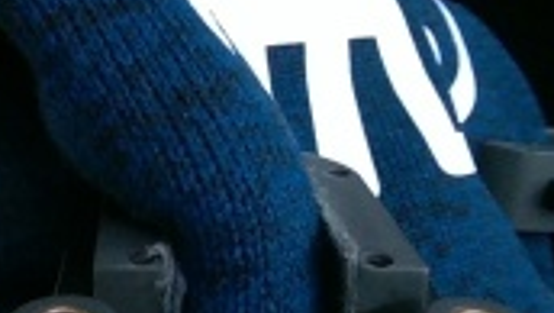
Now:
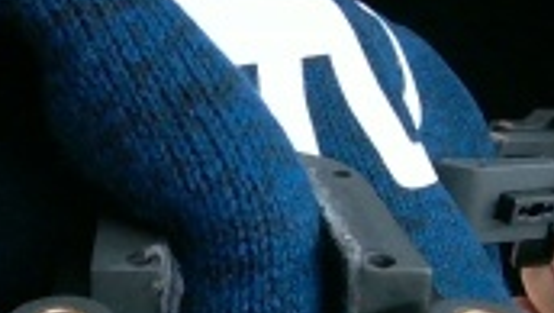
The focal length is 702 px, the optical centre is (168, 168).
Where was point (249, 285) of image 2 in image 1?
moved
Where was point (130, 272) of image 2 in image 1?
on the gripper
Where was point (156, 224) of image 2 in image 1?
on the gripper
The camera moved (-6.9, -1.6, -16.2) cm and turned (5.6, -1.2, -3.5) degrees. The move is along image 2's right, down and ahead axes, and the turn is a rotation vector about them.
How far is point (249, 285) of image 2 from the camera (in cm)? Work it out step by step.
Same point in image 1: it moved, so can't triangulate
Depth by eye ~ 7.8 cm
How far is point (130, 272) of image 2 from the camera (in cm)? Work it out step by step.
Same point in image 1: it moves with the camera, so can't triangulate
Depth by eye ~ 7.6 cm
